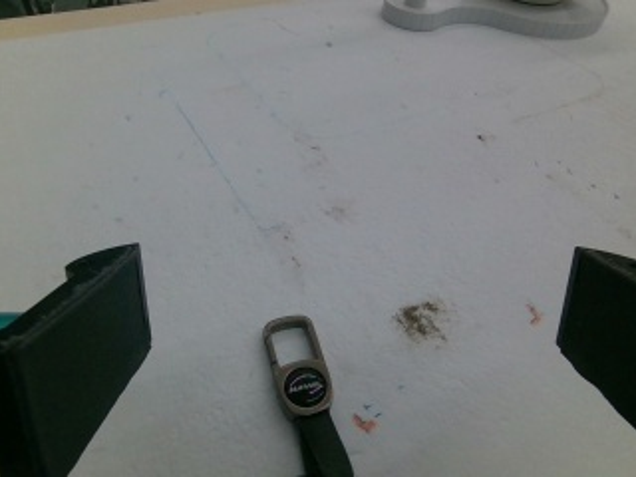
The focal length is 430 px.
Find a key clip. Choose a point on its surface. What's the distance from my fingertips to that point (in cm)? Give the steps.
Where the fingertips would meet: pixel (347, 267), depth ≈ 11.4 cm
Key clip: pixel (303, 376), depth ≈ 16.3 cm
Forward = object depth − fingertip depth = 16.3 − 11.4 = 4.9 cm
Right of the fingertips ≈ -1.2 cm
Down from the fingertips ≈ 4.5 cm
Total distance = √(forward² + right² + down²) = √(4.9² + (-1.2)² + 4.5²) = 6.8 cm
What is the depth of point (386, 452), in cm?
15.5
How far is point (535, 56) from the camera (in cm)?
38.4
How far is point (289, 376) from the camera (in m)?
0.163
